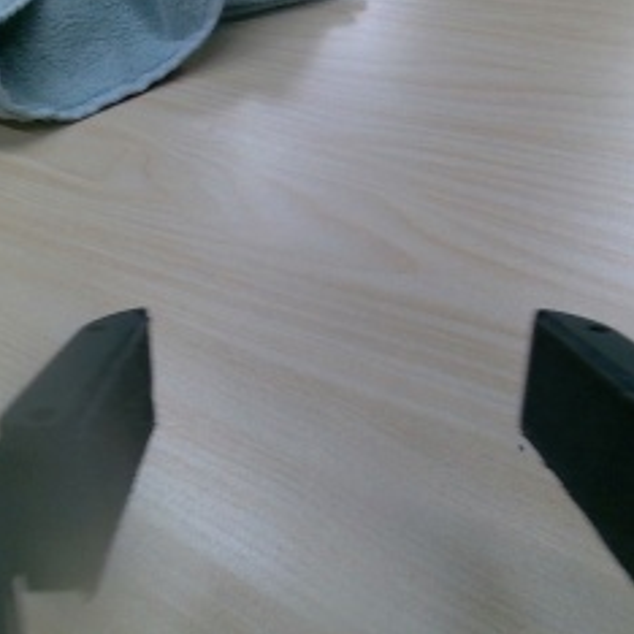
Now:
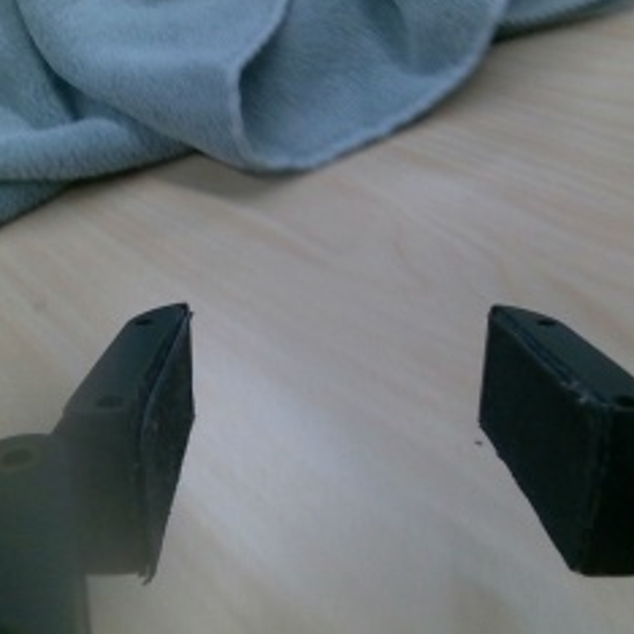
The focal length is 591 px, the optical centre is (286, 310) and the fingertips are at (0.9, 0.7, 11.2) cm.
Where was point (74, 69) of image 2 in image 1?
out of view
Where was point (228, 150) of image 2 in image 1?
out of view
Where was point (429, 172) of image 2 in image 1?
[179, 114]
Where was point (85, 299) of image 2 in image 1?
out of view
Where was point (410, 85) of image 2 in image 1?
[164, 48]
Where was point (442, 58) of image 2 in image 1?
[189, 24]
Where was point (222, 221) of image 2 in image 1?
out of view
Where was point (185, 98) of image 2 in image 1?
out of view
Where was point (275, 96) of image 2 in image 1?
[40, 60]
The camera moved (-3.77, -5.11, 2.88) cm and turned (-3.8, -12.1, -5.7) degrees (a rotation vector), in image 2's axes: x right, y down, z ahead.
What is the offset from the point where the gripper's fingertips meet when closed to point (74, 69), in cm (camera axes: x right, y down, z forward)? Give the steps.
Match in image 1: out of view, so can't triangulate
Estimated depth ~ 25.0 cm
Right of the camera = (x - centre x) * depth / focal length = (74 - 286) * 25.0 / 591 = -9.0 cm
Down from the camera = (y - centre y) * depth / focal length = (69 - 310) * 25.0 / 591 = -10.2 cm
Offset = (right, down, depth) - fingertips = (-9.0, -10.2, 25.0) - (0.9, 0.7, 11.2) = (-9.9, -10.9, 13.8) cm
Between the fingers? no
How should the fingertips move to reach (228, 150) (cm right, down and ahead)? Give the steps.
Match in image 1: out of view, so can't triangulate
Estimated depth ~ 22.9 cm
Right of the camera = (x - centre x) * depth / focal length = (228 - 286) * 22.9 / 591 = -2.2 cm
Down from the camera = (y - centre y) * depth / focal length = (150 - 310) * 22.9 / 591 = -6.2 cm
Offset = (right, down, depth) - fingertips = (-2.2, -6.2, 22.9) - (0.9, 0.7, 11.2) = (-3.1, -6.9, 11.7) cm
Between the fingers? no
